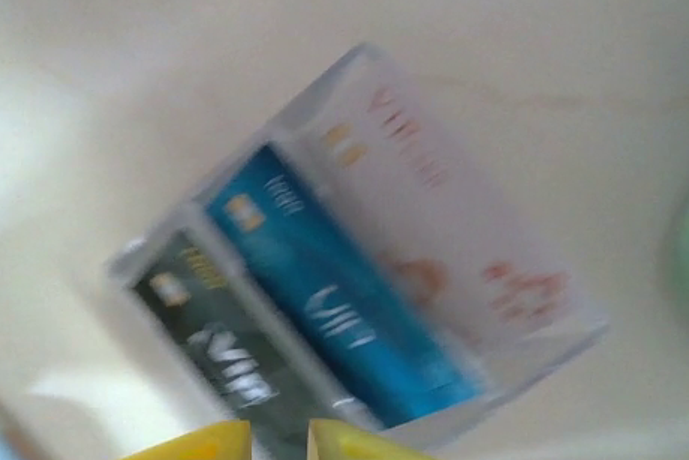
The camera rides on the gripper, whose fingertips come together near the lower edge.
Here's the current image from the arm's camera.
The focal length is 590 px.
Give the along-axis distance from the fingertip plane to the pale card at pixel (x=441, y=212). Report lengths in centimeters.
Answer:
8.4
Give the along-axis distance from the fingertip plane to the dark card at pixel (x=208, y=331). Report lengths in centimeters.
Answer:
8.8
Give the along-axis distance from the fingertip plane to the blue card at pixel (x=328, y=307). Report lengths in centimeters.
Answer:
8.1
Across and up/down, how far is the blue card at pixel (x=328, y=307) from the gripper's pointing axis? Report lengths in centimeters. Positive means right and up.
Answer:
[1.5, -2.6]
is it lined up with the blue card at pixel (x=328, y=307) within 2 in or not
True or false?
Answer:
True
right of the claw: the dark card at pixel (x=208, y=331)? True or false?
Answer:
False
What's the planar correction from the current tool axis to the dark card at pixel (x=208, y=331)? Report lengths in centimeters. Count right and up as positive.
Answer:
[-2.3, -4.0]
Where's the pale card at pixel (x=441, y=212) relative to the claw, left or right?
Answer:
right
